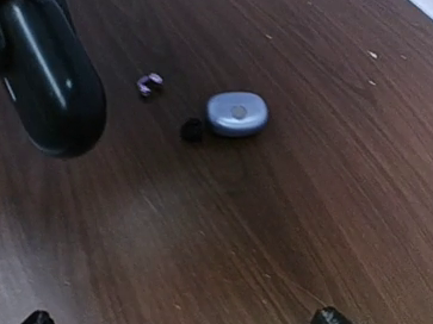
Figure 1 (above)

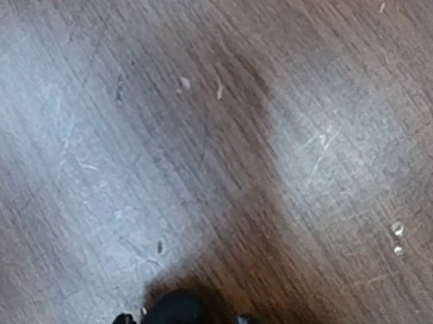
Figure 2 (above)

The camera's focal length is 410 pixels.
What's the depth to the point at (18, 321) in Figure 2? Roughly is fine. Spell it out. eleven centimetres
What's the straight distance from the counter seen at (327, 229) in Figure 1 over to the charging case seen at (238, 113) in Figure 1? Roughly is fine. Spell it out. fourteen centimetres
